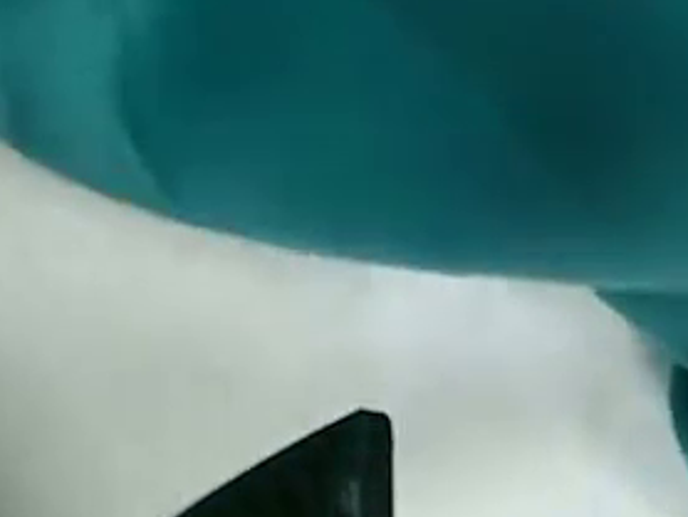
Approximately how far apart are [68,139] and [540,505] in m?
0.079

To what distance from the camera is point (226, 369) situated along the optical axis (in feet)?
0.492

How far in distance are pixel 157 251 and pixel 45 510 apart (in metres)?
0.043

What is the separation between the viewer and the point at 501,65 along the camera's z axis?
0.127 metres

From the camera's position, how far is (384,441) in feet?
0.422

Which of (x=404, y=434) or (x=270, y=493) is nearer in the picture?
(x=270, y=493)

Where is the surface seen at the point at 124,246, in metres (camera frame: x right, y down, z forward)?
(-0.027, -0.002, 0.145)

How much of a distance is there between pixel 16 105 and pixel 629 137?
0.072 metres

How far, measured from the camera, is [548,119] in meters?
0.126

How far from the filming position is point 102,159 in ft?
0.450

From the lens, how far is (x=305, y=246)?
0.137 m

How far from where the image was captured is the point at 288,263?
143 mm

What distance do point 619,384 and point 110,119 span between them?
72 millimetres

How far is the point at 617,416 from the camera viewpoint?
0.481 feet

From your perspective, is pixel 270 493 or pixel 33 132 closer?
pixel 270 493

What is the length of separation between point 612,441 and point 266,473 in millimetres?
53

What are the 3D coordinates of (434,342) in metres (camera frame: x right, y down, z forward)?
(0.012, 0.011, 0.145)

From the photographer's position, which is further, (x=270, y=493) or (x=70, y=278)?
(x=70, y=278)

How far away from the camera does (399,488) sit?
0.154m

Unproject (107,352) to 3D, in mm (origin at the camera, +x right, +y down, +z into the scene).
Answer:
(-31, 12, 151)
